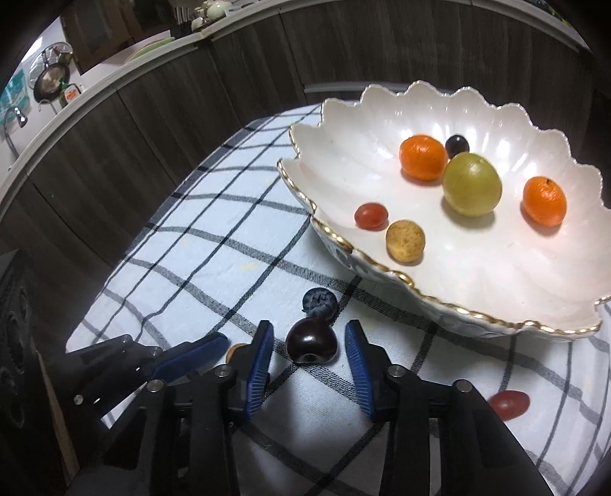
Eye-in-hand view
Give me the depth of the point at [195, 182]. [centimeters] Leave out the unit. 27.8
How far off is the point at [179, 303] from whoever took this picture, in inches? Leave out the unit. 6.8
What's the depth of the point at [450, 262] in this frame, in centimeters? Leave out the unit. 13.6
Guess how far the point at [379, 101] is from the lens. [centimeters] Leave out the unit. 20.2
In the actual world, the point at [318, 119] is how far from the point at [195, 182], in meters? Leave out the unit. 0.199
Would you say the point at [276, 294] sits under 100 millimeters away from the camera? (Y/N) N
